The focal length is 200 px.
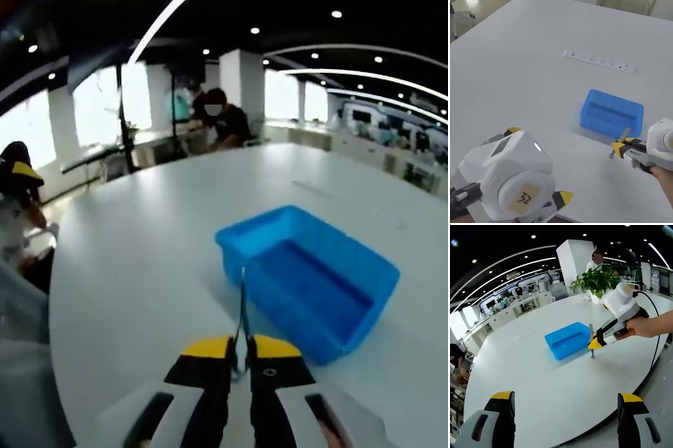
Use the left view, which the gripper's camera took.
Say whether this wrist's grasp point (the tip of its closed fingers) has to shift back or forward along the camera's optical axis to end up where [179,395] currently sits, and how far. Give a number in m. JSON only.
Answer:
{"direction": "back", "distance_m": 0.074}

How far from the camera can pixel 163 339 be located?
162mm

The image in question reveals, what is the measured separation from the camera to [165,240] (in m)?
0.302

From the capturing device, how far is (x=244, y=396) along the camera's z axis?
114mm

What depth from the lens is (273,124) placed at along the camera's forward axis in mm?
2934

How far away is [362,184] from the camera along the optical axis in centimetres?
50.3

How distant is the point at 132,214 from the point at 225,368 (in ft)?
1.270

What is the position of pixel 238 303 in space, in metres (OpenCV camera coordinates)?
(0.015, 0.083, 0.198)

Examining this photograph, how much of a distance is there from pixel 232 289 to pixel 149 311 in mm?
96

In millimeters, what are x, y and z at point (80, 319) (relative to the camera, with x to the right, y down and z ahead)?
(-179, 110, 173)

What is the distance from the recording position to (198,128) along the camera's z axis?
2144mm

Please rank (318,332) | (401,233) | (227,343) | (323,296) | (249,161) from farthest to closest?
1. (249,161)
2. (401,233)
3. (323,296)
4. (318,332)
5. (227,343)

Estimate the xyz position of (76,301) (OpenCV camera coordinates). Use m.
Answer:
(-0.199, 0.097, 0.196)

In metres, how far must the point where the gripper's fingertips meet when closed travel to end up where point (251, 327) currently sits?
0.059

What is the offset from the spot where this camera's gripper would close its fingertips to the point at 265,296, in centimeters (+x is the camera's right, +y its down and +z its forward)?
(2.3, -0.4, 5.0)

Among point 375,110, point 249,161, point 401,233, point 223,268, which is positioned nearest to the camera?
point 223,268

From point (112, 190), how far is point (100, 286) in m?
0.417

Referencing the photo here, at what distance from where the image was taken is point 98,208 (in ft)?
1.426

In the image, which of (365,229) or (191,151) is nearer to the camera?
(365,229)

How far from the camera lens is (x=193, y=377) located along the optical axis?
5.7 centimetres

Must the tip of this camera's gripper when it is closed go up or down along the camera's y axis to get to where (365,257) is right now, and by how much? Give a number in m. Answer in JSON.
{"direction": "up", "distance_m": 0.037}

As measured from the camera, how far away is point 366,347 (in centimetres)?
12.9

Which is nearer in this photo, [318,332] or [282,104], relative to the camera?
[318,332]

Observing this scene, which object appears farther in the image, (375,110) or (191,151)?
(375,110)

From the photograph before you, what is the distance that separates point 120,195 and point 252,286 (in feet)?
1.506

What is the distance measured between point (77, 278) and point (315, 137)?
353.3 cm

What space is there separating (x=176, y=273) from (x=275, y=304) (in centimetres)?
13.1
